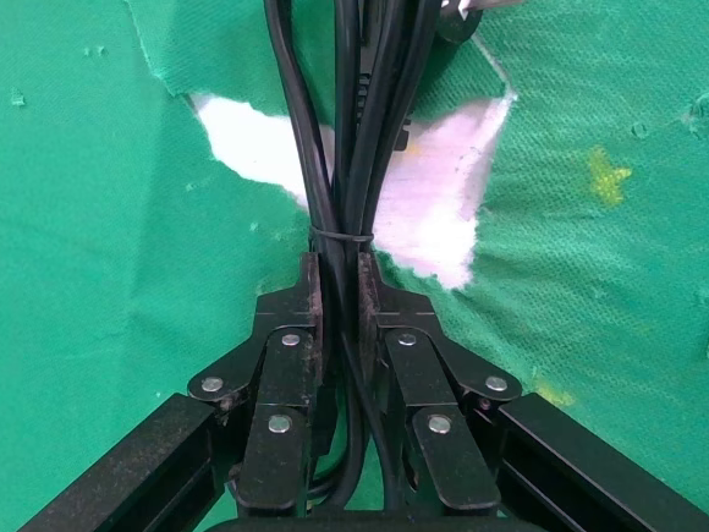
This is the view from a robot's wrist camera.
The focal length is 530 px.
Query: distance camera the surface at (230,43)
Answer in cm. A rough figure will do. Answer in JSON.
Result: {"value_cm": 19}
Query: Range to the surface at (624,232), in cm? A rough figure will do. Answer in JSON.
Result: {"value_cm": 17}
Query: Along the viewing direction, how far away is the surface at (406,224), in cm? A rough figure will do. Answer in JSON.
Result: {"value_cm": 19}
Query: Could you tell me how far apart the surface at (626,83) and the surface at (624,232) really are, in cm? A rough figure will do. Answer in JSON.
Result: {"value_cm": 5}
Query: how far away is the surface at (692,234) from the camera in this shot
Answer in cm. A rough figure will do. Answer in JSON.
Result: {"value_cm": 17}
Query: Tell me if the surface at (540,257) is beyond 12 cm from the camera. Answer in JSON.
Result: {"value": true}
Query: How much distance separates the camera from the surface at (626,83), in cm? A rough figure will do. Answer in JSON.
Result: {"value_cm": 17}
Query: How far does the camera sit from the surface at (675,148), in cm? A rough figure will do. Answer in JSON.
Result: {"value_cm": 17}
